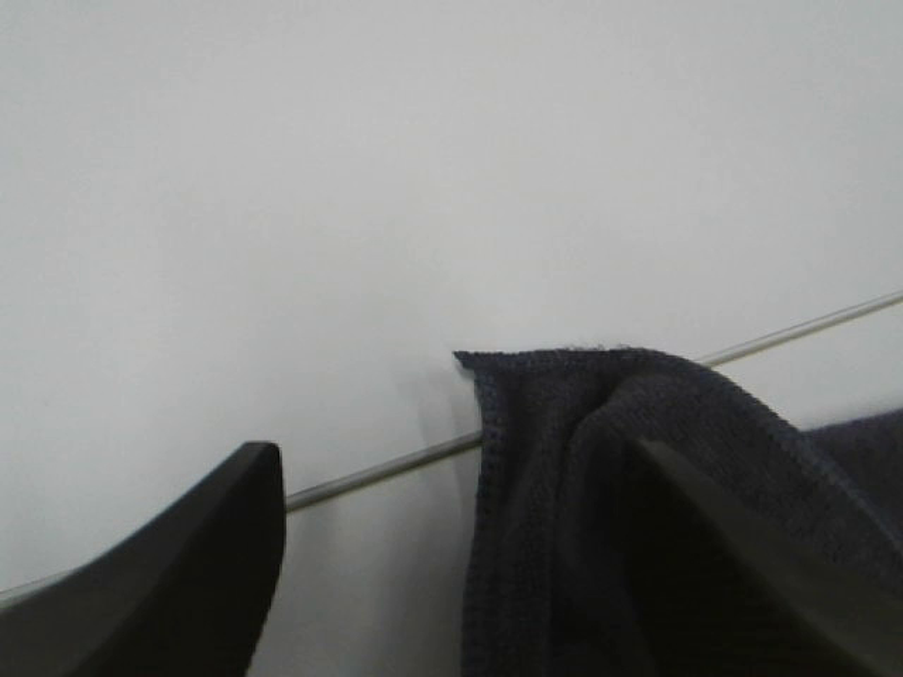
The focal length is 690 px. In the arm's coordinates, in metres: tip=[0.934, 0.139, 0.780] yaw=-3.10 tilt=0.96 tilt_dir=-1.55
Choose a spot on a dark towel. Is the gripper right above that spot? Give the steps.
Dark towel: at (550, 607)
Where the gripper would land: (436, 569)
Error right in the image: about 0.025 m
Error up in the image: about -0.009 m
Image right, in the arm's axes = (cos(yaw), sin(yaw)) = (cos(-3.10), sin(-3.10)) = (-0.999, -0.042)
Image up, in the arm's axes = (-sin(yaw), cos(yaw)) = (0.042, -0.999)
Move = error right * image right + error up * image up = 0.025 * (-0.999, -0.042) + (-0.009) * (0.042, -0.999) = (-0.025, 0.008) m
New position = tip + move = (0.934, 0.139) + (-0.025, 0.008) = (0.909, 0.147) m
Length of the move = sqrt((-0.025)^2 + 0.008^2) = 0.026 m
Lined up (within 0.02 m)? 0.026 >= 0.02, so no
